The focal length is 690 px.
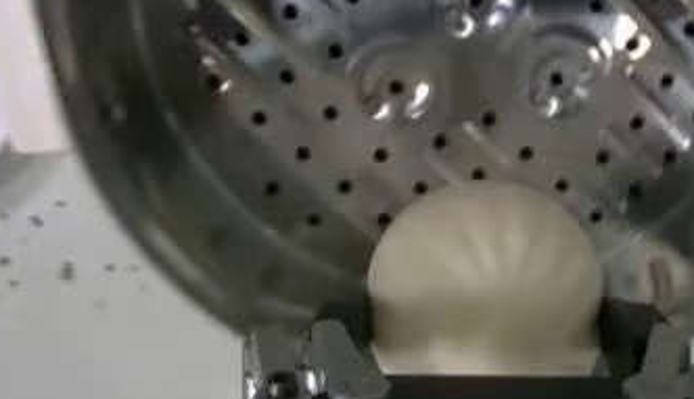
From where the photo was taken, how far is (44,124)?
26.3 cm

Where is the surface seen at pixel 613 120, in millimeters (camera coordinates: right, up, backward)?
(123, 36, -301)

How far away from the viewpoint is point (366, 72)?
301 mm

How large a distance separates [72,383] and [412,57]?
1.327 ft

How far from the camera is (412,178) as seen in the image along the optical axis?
1.045 feet

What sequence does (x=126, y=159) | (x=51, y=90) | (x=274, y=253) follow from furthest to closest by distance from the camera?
(x=274, y=253) > (x=126, y=159) > (x=51, y=90)

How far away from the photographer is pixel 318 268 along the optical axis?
0.33 meters

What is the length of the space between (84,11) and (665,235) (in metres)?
0.25

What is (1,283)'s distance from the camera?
52.8 cm

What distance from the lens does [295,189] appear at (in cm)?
32.6

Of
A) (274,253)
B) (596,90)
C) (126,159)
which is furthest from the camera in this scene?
(274,253)

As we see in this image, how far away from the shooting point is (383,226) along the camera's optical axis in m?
0.33

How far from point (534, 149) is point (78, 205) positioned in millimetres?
329

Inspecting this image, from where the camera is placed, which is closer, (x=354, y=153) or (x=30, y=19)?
(x=30, y=19)

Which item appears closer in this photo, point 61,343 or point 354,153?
point 354,153

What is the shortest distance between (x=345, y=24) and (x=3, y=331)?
39.0 centimetres

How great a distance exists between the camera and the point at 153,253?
0.26 metres

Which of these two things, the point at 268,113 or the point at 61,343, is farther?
the point at 61,343

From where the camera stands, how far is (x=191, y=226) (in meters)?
0.28

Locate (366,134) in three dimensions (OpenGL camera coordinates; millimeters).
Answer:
(10, 30, -312)

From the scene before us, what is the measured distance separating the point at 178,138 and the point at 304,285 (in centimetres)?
8.3

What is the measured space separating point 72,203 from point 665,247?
38.9 cm

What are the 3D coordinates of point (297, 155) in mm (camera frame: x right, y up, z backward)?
(-21, 21, -322)
